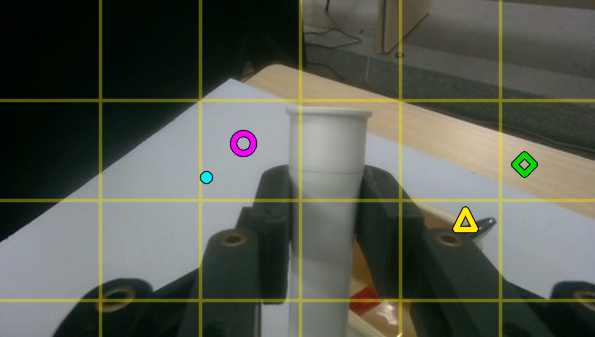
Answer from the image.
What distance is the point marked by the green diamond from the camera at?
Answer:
~13.6 inches.
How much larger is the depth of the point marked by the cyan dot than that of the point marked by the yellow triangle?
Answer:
~3.6 inches.
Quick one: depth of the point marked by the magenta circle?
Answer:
~16.3 inches.
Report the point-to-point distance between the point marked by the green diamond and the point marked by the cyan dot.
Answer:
~14.7 inches.
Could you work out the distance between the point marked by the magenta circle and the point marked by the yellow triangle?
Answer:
~10.9 inches.
